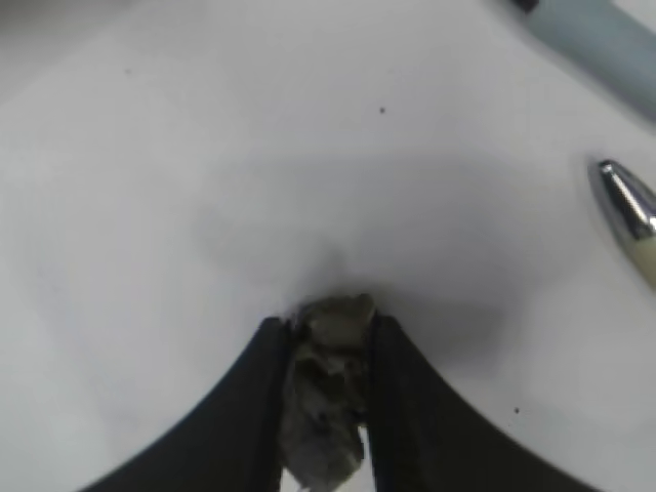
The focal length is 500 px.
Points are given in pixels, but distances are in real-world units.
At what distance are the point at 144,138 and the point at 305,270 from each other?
0.046m

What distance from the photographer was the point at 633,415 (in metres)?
0.121

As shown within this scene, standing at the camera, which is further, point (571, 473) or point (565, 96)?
point (571, 473)

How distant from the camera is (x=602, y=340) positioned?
0.116 m

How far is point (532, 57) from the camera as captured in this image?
0.320 ft

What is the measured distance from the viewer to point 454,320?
4.63 inches

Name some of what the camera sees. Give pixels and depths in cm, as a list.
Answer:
- crumpled paper ball [328, 394]: 10.2 cm
- desk [206, 154]: 11.1 cm

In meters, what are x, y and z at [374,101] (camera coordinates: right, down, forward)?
(0.009, -0.026, 0.103)

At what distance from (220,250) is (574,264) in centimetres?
7.9

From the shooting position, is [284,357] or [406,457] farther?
[284,357]

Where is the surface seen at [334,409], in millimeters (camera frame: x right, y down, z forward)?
(1, 37, 101)

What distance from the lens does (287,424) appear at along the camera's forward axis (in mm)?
101

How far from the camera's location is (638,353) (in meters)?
0.116

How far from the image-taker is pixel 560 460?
0.128 metres

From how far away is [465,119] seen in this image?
4.04 inches

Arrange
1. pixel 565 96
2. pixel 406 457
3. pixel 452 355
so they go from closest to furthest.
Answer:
pixel 406 457, pixel 565 96, pixel 452 355

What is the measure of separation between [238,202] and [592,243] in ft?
0.255

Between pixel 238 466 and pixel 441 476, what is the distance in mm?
25
